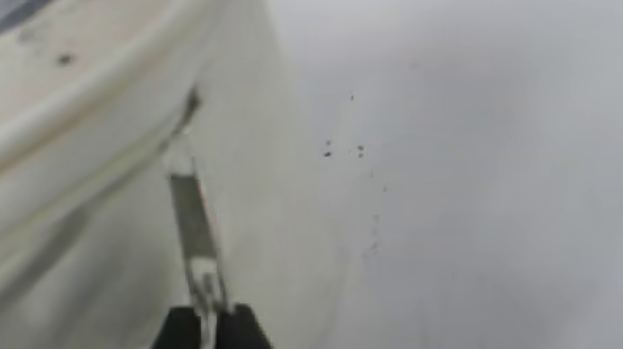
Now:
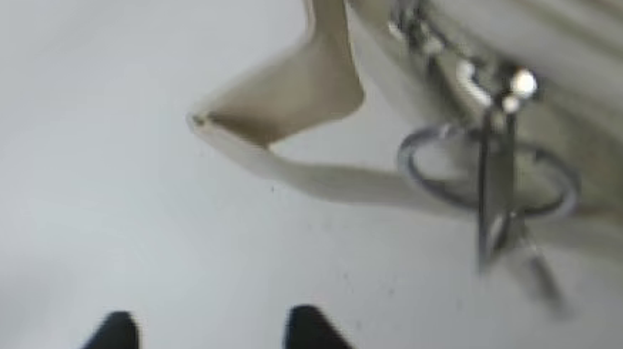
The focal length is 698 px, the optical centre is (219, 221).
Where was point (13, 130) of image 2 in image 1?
out of view
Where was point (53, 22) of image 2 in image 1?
out of view
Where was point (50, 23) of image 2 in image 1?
out of view
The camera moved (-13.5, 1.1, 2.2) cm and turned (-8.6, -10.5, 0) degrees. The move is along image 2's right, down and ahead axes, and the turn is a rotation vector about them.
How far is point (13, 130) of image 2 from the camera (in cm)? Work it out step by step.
Match in image 1: out of view, so can't triangulate
Depth: about 28.2 cm
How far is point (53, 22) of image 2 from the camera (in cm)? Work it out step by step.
Match in image 1: out of view, so can't triangulate
Depth: about 28.7 cm
